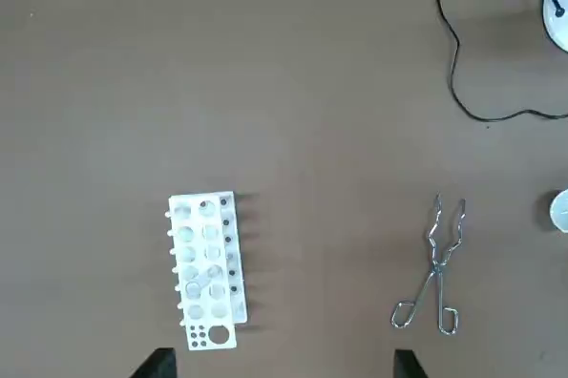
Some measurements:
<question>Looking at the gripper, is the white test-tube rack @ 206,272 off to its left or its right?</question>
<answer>left</answer>
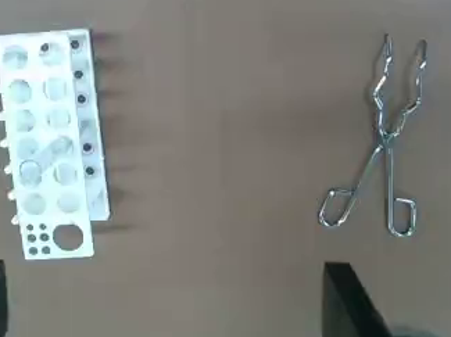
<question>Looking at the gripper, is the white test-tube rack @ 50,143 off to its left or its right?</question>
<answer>left</answer>
